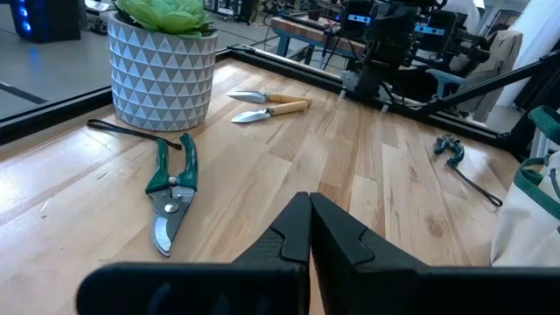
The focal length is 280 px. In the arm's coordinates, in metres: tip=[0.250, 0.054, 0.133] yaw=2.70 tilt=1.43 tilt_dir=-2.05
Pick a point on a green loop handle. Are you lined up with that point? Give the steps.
Green loop handle: pixel (187, 178)
Spot straight below the gripper: below the image
Error right in the image: about -0.085 m
Error up in the image: about 0.166 m
Image right, in the arm's axes = (cos(yaw), sin(yaw)) = (cos(2.70), sin(2.70)) = (-0.904, 0.427)
Image up, in the arm's axes = (-sin(yaw), cos(yaw)) = (-0.427, -0.904)
Move = error right * image right + error up * image up = -0.085 * (-0.904, 0.427) + 0.166 * (-0.427, -0.904) = (0.006, -0.186) m
Goal = tip + move = (0.250, 0.054) + (0.006, -0.186) = (0.256, -0.132) m
Length of the move = sqrt(0.006^2 + (-0.186)^2) = 0.186 m
Lined up (within 0.02 m)? 0.186 >= 0.02, so no
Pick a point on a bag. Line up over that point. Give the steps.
Bag: pixel (526, 243)
Spot straight below the gripper: below the image
Error right in the image: about 0.237 m
Error up in the image: about 0.104 m
Image right, in the arm's axes = (cos(yaw), sin(yaw)) = (cos(2.70), sin(2.70)) = (-0.904, 0.427)
Image up, in the arm's axes = (-sin(yaw), cos(yaw)) = (-0.427, -0.904)
Move = error right * image right + error up * image up = 0.237 * (-0.904, 0.427) + 0.104 * (-0.427, -0.904) = (-0.259, 0.007) m
Goal = tip + move = (0.250, 0.054) + (-0.259, 0.007) = (-0.009, 0.061) m
Length of the move = sqrt((-0.259)^2 + 0.007^2) = 0.259 m
Lined up before moving (within 0.02 m)? 0.259 >= 0.02, so no
